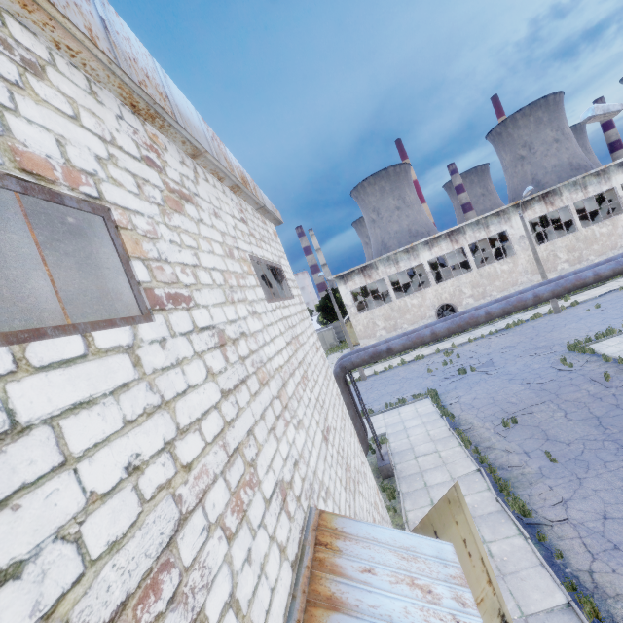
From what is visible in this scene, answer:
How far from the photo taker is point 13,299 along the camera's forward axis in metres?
8.19

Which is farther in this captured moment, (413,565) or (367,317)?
(367,317)

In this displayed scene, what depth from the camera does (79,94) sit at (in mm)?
2859

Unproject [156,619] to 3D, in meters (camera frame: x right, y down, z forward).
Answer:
(-0.86, 1.71, 1.73)

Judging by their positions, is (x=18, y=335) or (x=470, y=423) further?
(x=470, y=423)

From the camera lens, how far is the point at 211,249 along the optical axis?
4.48 m

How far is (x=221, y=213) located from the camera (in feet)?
18.1

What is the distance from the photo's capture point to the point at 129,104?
12.0 feet

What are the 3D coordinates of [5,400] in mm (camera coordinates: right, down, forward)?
(-1420, 413, 1445)

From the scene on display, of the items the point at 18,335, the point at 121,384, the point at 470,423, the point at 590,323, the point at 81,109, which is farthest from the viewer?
the point at 590,323

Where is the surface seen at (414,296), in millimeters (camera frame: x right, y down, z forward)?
(10370, -1524, 31453)

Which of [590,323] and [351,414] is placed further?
[590,323]

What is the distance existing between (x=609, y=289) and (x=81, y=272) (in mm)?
36181

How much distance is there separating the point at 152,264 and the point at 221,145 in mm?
4237

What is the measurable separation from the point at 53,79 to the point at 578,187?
38.7 metres

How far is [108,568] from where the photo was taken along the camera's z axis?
5.24ft

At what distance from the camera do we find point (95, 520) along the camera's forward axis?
5.33ft

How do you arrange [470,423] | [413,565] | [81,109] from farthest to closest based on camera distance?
1. [470,423]
2. [413,565]
3. [81,109]

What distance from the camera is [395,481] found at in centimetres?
1291

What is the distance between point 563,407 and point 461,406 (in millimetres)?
4481

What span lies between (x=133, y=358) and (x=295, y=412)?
347cm

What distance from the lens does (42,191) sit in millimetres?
2107

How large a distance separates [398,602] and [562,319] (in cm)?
2768
